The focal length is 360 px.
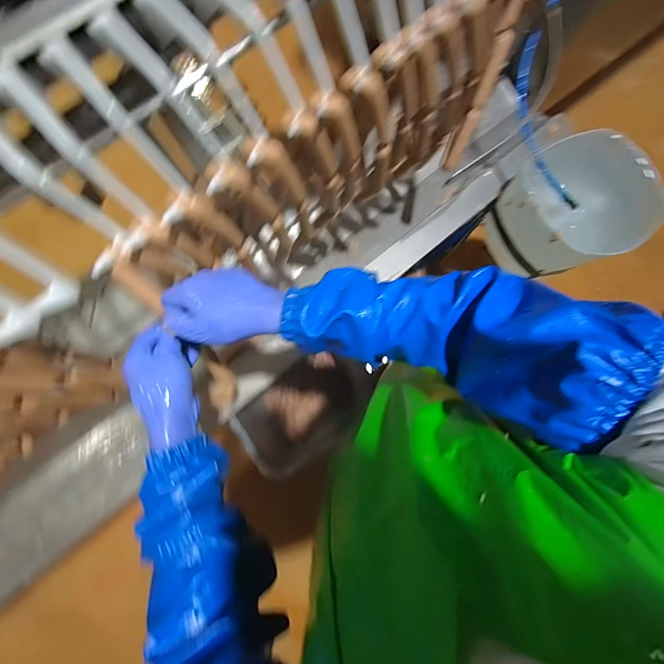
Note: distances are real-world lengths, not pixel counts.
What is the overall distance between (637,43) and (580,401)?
2.628 meters

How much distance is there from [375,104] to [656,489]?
1.527 feet

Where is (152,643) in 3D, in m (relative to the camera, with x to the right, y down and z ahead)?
(-0.152, 0.264, 0.340)

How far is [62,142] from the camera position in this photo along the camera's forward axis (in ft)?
1.071

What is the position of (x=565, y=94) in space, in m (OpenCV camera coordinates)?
(1.461, -1.485, 2.089)

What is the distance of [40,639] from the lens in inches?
54.61

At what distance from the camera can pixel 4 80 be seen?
314mm

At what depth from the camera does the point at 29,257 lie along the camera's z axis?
0.373 metres

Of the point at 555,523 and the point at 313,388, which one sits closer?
the point at 555,523

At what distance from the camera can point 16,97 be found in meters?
0.317

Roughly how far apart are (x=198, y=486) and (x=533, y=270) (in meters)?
0.880

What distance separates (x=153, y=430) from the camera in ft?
1.270

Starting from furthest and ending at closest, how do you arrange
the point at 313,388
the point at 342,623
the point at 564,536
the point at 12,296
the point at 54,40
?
the point at 313,388 → the point at 12,296 → the point at 54,40 → the point at 342,623 → the point at 564,536

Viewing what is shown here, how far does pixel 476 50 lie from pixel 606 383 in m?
0.493

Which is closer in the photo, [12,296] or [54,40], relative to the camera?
[54,40]

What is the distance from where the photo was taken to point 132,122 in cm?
34.0

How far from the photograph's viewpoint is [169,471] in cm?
37.2

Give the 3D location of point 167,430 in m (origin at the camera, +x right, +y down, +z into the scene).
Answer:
(-0.166, 0.097, 0.387)

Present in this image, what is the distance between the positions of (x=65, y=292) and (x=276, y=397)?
83.4 cm

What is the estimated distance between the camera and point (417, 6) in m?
0.397

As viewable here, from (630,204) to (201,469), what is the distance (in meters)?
1.027

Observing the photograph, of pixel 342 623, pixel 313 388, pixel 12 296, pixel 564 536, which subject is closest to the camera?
pixel 564 536

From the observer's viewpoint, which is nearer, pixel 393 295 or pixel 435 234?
pixel 393 295
